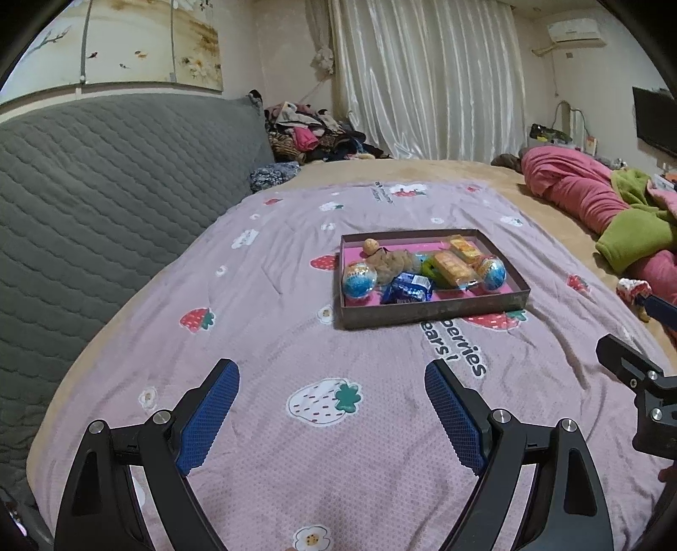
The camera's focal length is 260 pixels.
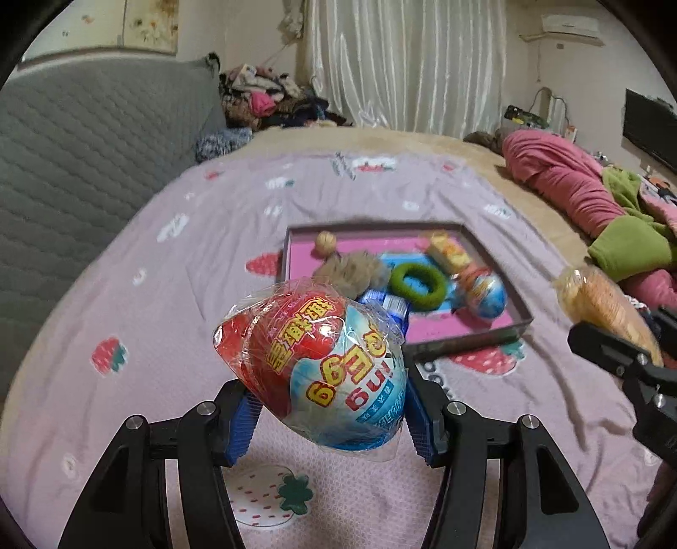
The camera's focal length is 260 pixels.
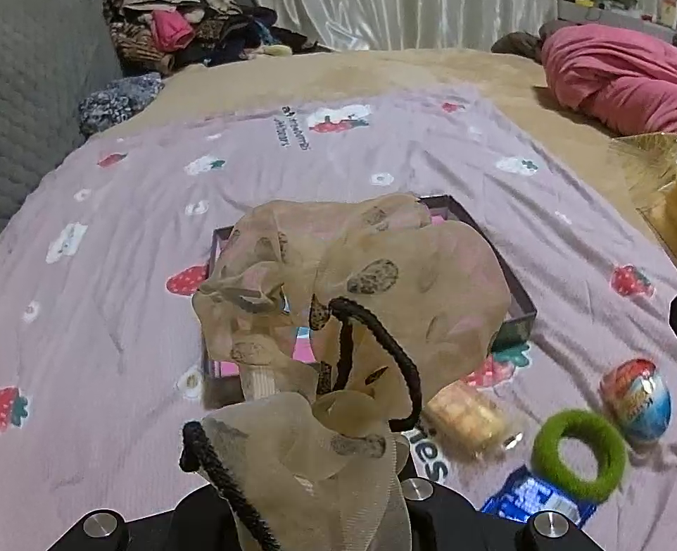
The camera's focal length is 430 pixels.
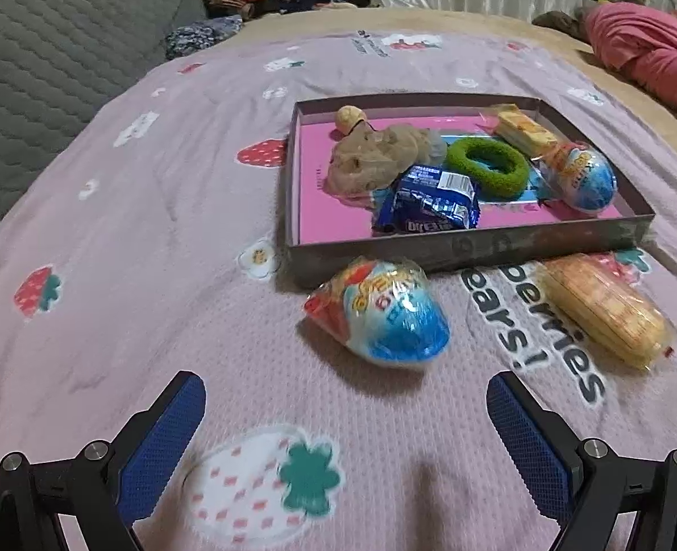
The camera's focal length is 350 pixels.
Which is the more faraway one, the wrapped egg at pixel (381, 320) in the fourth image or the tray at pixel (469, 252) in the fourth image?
tray

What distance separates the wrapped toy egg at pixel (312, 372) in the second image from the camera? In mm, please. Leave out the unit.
74

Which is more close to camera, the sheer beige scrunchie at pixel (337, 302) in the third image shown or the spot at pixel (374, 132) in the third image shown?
sheer beige scrunchie at pixel (337, 302) in the third image shown

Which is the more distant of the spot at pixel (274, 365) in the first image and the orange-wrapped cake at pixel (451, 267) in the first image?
orange-wrapped cake at pixel (451, 267) in the first image

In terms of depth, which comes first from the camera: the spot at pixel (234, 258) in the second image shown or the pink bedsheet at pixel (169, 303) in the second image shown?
pink bedsheet at pixel (169, 303) in the second image shown

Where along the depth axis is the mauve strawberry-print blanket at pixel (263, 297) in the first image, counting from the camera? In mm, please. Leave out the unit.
427

